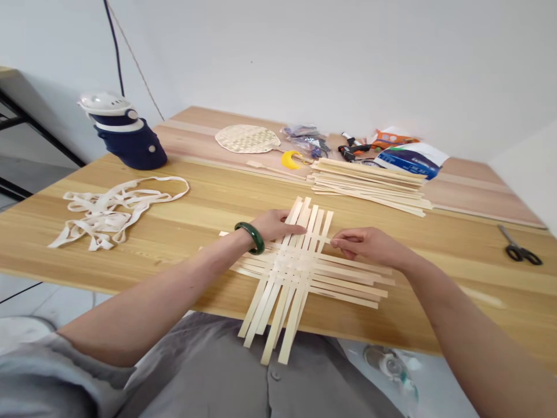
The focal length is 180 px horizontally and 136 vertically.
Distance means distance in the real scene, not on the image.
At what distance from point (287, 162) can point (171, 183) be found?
31.7 cm

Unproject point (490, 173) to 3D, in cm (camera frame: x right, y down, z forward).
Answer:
(85.2, -19.0, 71.3)

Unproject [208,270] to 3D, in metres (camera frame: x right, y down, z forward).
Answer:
(-0.085, 0.098, 0.223)

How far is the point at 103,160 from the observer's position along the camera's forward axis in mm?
470

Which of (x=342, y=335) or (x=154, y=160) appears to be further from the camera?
(x=154, y=160)

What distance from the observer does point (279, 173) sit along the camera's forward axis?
0.503 metres

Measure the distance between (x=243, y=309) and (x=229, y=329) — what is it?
0.049 meters

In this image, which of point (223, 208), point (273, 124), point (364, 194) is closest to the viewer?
point (223, 208)

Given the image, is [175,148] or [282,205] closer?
[282,205]

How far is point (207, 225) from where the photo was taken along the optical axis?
368 mm

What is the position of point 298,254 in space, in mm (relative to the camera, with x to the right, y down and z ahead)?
(34, 104, 314)

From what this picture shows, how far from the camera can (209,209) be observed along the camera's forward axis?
396 millimetres

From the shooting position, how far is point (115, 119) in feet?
1.180

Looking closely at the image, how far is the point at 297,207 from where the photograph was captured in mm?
341

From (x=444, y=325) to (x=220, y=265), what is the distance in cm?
28.0

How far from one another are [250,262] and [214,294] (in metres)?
0.081

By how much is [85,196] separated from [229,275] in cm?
36.1

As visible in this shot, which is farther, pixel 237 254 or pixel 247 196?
pixel 247 196

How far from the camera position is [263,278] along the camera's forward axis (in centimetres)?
29.4

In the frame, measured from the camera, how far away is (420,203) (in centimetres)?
49.7

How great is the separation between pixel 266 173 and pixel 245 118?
0.373m

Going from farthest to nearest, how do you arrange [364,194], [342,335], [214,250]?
[364,194] → [342,335] → [214,250]

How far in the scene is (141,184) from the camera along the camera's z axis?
0.431 metres
